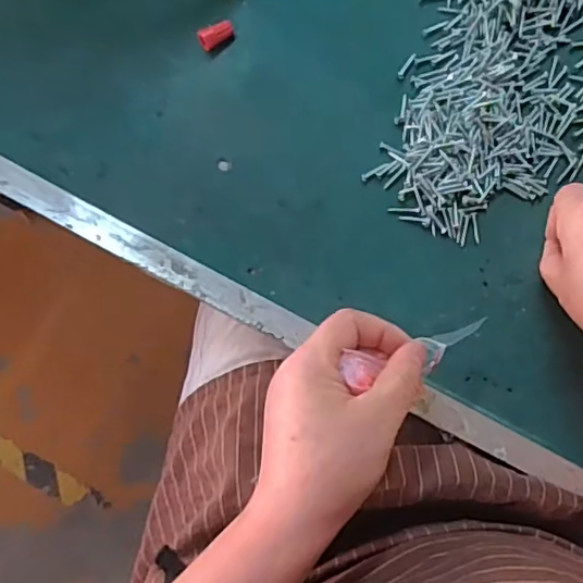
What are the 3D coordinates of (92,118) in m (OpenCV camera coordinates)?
(-0.125, -0.110, 0.408)

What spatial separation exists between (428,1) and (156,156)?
209 mm

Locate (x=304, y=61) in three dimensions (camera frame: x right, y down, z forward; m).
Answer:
(0.009, -0.152, 0.409)

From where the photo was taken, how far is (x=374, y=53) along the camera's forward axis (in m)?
0.408

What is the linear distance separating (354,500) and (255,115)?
0.826ft

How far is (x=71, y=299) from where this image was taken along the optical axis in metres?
1.160

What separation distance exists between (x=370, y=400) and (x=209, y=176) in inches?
7.43

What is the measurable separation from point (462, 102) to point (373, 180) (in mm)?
77

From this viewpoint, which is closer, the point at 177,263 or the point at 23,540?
the point at 177,263

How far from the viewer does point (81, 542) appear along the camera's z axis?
1104 mm

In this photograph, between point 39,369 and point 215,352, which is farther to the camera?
point 39,369

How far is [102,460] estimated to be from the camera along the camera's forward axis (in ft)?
3.713

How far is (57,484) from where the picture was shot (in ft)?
3.637

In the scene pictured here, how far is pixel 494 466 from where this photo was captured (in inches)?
14.43

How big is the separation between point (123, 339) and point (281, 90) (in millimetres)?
837

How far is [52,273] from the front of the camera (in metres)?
1.147

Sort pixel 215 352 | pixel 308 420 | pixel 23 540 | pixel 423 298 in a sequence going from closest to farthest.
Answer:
pixel 308 420 → pixel 423 298 → pixel 215 352 → pixel 23 540

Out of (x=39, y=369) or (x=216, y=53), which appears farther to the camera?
(x=39, y=369)

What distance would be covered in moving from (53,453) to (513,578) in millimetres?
1015

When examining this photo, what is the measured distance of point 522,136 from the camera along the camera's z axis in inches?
15.42

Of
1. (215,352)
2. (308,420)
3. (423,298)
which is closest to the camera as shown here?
(308,420)

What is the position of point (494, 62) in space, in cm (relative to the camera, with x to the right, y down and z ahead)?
(13.5, -15.2, 39.7)

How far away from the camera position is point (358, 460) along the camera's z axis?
28.6 centimetres
